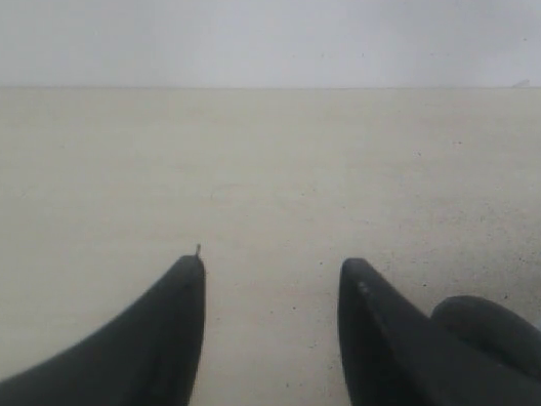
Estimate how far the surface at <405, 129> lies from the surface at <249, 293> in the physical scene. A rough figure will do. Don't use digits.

Two hundred ninety-six millimetres.

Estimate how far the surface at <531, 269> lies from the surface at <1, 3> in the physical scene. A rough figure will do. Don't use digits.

Six hundred twenty-four millimetres.

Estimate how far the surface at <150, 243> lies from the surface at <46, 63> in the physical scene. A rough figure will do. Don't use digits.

Three hundred sixty-two millimetres.

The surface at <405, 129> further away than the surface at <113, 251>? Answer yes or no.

Yes.

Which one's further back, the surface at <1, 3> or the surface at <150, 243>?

The surface at <1, 3>.

